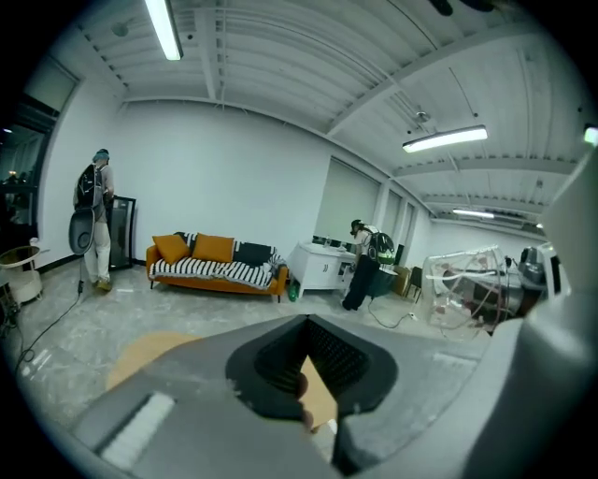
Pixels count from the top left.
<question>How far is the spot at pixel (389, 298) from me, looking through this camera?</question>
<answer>Around 260.3 cm.</answer>
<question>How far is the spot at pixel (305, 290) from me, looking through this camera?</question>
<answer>Around 231.1 cm.</answer>
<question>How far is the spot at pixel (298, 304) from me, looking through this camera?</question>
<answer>Around 186.6 cm.</answer>
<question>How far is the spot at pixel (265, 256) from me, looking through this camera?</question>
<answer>Around 208.3 cm.</answer>
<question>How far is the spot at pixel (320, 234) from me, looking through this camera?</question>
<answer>Around 257.0 cm.</answer>
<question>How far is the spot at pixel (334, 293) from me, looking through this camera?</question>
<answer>Around 244.5 cm.</answer>
